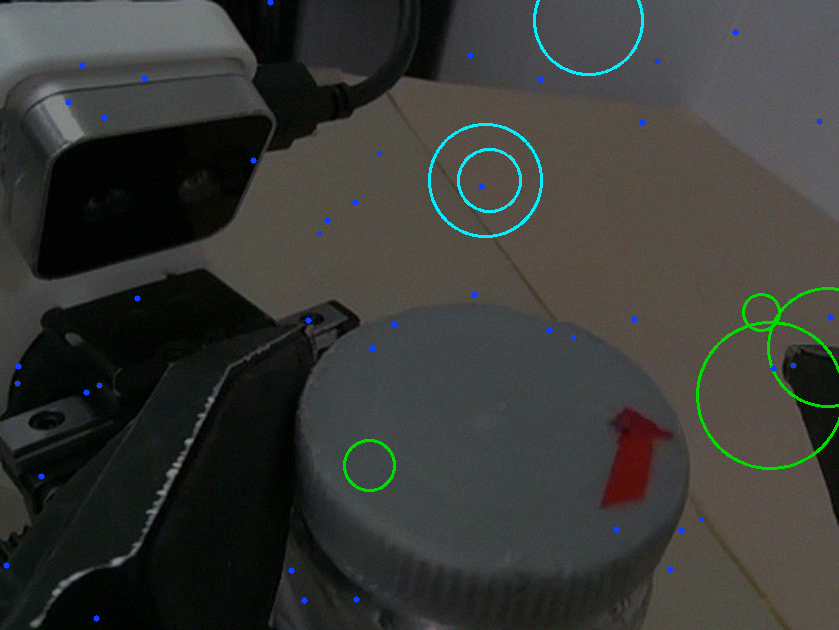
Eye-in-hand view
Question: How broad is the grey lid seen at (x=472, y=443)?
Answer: 42 mm

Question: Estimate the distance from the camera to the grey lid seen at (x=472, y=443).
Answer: 78 mm

